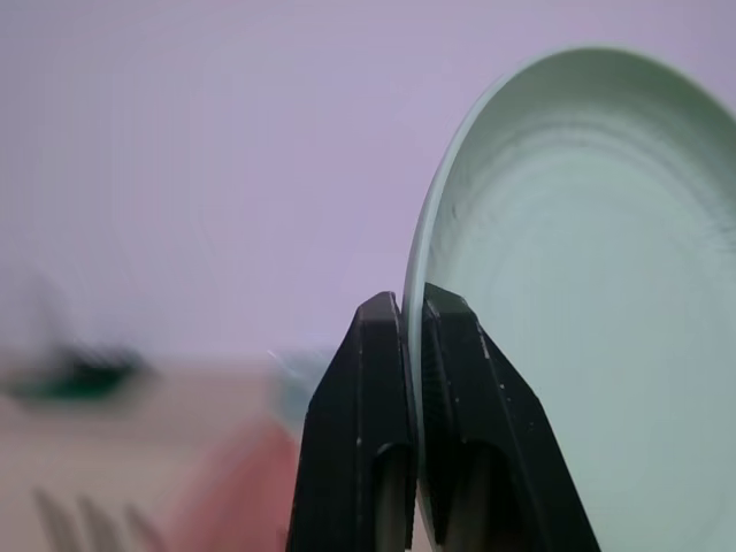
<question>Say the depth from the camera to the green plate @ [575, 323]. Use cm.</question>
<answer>13.3 cm</answer>
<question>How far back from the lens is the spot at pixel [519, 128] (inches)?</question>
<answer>5.1 in</answer>
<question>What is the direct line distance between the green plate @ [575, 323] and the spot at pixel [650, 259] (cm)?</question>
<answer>4.5 cm</answer>
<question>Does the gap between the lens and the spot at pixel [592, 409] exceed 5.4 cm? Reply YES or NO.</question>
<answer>YES</answer>
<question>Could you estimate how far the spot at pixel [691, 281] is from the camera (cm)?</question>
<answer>15.8 cm</answer>
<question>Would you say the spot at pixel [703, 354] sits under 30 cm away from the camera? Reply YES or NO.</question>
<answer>YES</answer>
